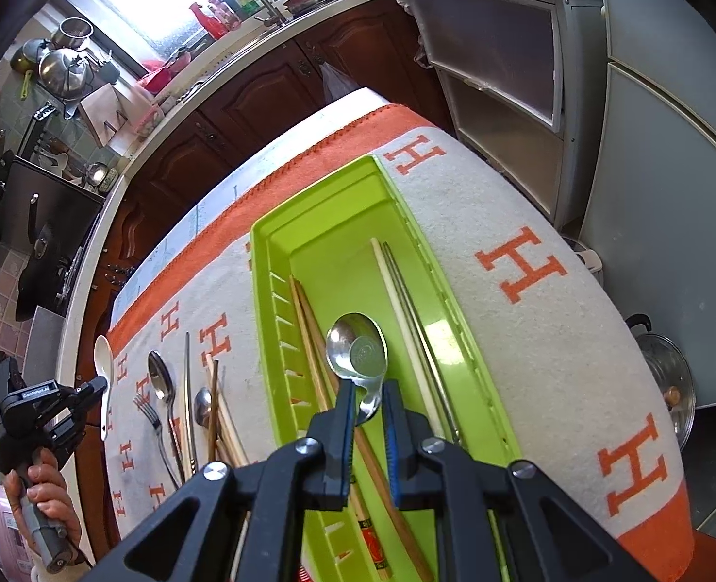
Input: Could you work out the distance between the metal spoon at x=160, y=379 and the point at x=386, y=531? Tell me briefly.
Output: About 0.278 meters.
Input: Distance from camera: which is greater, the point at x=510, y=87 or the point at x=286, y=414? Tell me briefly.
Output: The farther one is the point at x=510, y=87.
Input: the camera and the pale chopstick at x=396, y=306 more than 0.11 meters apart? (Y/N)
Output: Y.
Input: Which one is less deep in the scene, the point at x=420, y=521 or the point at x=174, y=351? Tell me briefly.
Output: The point at x=420, y=521 is closest.
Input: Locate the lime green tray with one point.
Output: x=318, y=204
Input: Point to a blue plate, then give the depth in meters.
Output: There isn't a blue plate in this view.
